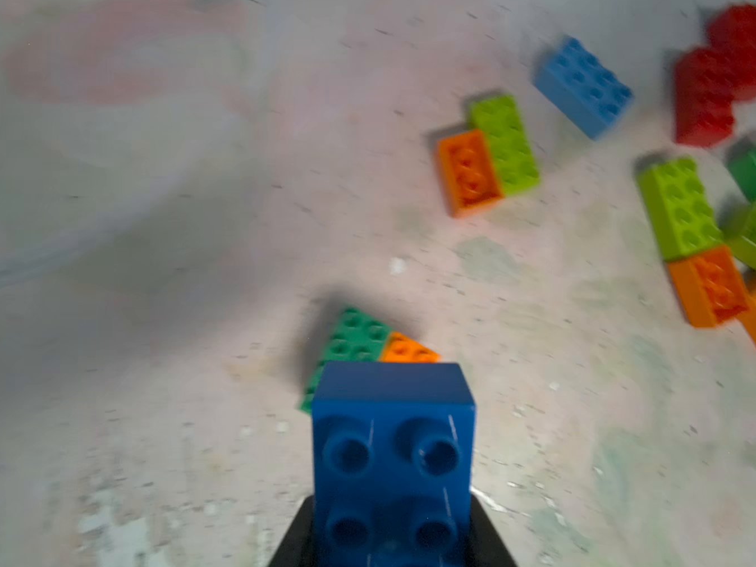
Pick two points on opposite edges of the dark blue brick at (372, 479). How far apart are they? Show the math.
True size: about 3.0 cm
Edge pixels: (314, 479), (470, 479)
Size in the image = 470 - 314 = 156 px
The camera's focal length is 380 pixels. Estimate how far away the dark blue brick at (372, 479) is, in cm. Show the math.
Depth = focal length * true size / size in the image = 380 * 3.0 / 156 = 7.3 cm
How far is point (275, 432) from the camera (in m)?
0.25
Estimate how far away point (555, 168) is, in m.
0.28
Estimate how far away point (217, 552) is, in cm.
24.3
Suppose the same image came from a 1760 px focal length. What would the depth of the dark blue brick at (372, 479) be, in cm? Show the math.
Depth = focal length * true size / size in the image = 1760 * 3.0 / 156 = 33.8 cm
